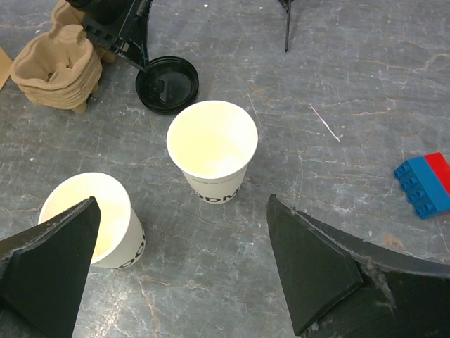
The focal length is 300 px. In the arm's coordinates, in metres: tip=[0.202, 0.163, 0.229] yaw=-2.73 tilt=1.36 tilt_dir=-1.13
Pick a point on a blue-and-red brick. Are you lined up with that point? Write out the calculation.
Blue-and-red brick: at (438, 196)
Spot straight below the gripper: (210, 272)
Error right in the picture ≈ 0.247 m
Error up in the picture ≈ 0.068 m
Picture right, in the arm's axes = (cos(yaw), sin(yaw)) = (cos(-2.73), sin(-2.73)) = (-0.916, -0.400)
Picture up, in the arm's axes = (-sin(yaw), cos(yaw)) = (0.400, -0.916)
Move = error right × picture right + error up × picture up = 0.247 × (-0.916, -0.400) + 0.068 × (0.400, -0.916) = (-0.199, -0.161) m
Goal = tip + move = (0.202, 0.163) + (-0.199, -0.161) = (0.003, 0.002) m
Length of the move = √((-0.199)² + (-0.161)²) = 0.256 m
Lined up (within 0.02 m)? 0.256 ≥ 0.02, so no
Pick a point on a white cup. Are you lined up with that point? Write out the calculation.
White cup: at (212, 130)
Spot straight below the gripper: (210, 272)
Error right in the picture ≈ 0.013 m
Error up in the picture ≈ 0.129 m
Picture right, in the arm's axes = (cos(yaw), sin(yaw)) = (cos(-2.73), sin(-2.73)) = (-0.916, -0.400)
Picture up, in the arm's axes = (-sin(yaw), cos(yaw)) = (0.400, -0.916)
Move = error right × picture right + error up × picture up = 0.013 × (-0.916, -0.400) + 0.129 × (0.400, -0.916) = (0.040, -0.123) m
Goal = tip + move = (0.202, 0.163) + (0.040, -0.123) = (0.242, 0.040) m
Length of the move = √(0.040² + (-0.123)²) = 0.129 m
Lined up (within 0.02 m)? 0.129 ≥ 0.02, so no
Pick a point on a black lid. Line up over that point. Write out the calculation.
Black lid: at (167, 84)
Spot straight below the gripper: (210, 272)
Error right in the picture ≈ -0.054 m
Error up in the picture ≈ 0.268 m
Picture right, in the arm's axes = (cos(yaw), sin(yaw)) = (cos(-2.73), sin(-2.73)) = (-0.916, -0.400)
Picture up, in the arm's axes = (-sin(yaw), cos(yaw)) = (0.400, -0.916)
Move = error right × picture right + error up × picture up = -0.054 × (-0.916, -0.400) + 0.268 × (0.400, -0.916) = (0.157, -0.224) m
Goal = tip + move = (0.202, 0.163) + (0.157, -0.224) = (0.359, -0.061) m
Length of the move = √(0.157² + (-0.224)²) = 0.274 m
Lined up before moving (within 0.02 m)? 0.274 ≥ 0.02, so no
